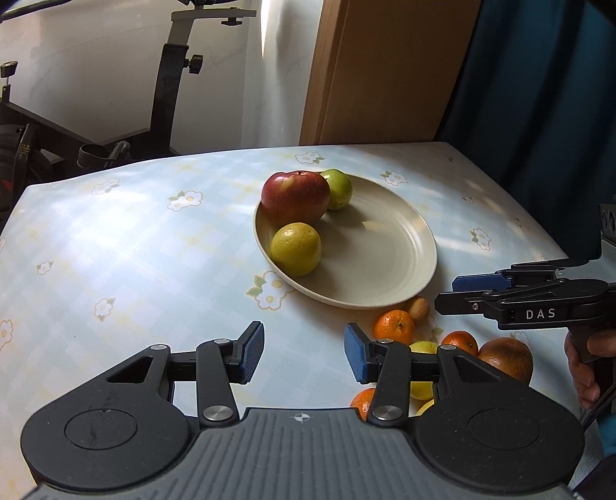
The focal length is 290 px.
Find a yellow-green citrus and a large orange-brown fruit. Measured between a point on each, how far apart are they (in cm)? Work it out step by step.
Yellow-green citrus: pixel (295, 248), depth ~ 23.8 cm
Large orange-brown fruit: pixel (506, 358), depth ~ 18.3 cm
Gap across the image ~ 19.4 cm
Depth gap = 23.8 - 18.3 = 5.5 cm
Total distance = sqrt(gap across the image**2 + depth gap**2) = sqrt(19.4**2 + 5.5**2) = 20.2 cm
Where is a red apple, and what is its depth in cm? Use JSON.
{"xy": [295, 196], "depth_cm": 26.7}
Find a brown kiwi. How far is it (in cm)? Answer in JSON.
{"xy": [420, 309], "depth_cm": 24.0}
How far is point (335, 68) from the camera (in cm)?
38.8
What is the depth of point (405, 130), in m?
0.541
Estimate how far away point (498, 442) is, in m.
0.043
